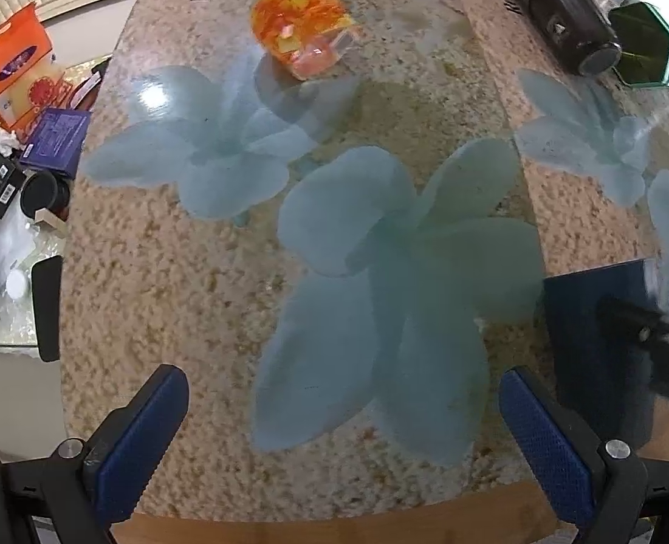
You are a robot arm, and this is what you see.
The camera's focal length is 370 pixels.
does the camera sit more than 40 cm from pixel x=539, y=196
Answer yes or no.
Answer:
no
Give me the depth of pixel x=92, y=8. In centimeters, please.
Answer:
124.1
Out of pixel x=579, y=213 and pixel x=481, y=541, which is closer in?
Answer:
pixel x=481, y=541
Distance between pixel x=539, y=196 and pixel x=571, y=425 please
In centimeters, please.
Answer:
22.2
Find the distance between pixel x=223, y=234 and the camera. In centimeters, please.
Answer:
22.7
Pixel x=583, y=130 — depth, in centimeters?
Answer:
27.1
